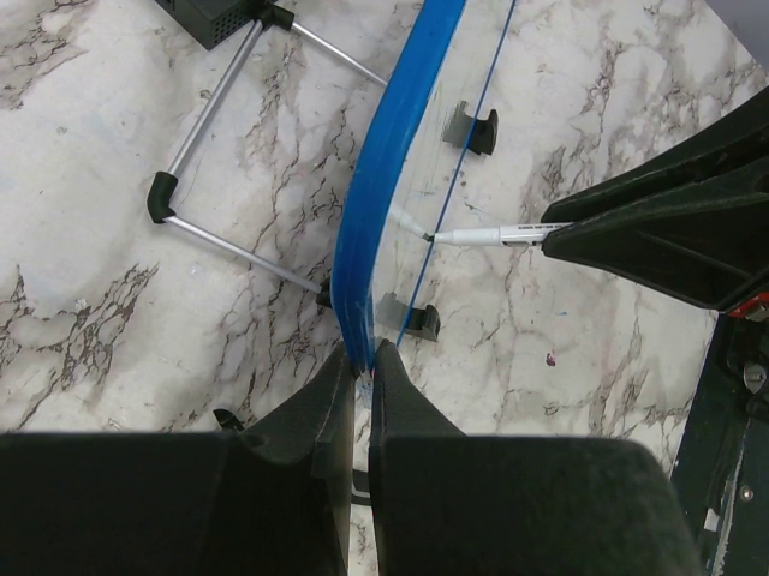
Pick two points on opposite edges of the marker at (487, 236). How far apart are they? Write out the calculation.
Physical size: about 5.0 cm
Opposite edges: (434, 238), (547, 234)
Apparent size = sqrt((547 - 434)^2 + (238 - 234)^2) = 113 px
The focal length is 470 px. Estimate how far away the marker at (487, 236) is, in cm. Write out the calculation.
Distance from the camera = focal length * physical size / apparent size = 470 * 5.0 / 113 = 20.8 cm
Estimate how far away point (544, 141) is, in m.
0.361
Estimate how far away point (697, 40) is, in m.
0.468
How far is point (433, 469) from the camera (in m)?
0.031
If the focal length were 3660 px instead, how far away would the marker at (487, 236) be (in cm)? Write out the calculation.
Distance from the camera = focal length * physical size / apparent size = 3660 * 5.0 / 113 = 161.9 cm
